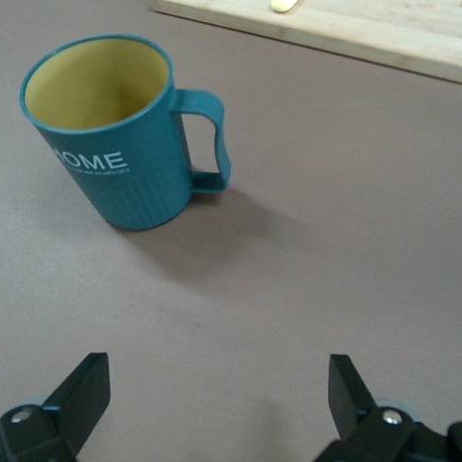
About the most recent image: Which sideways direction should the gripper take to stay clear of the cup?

right

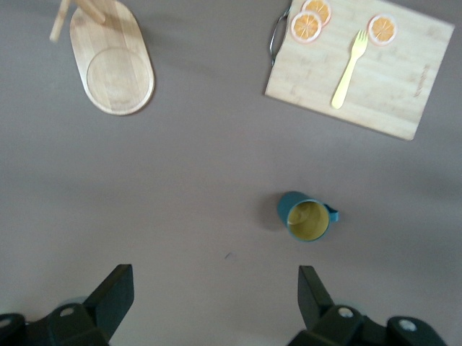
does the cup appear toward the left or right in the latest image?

right

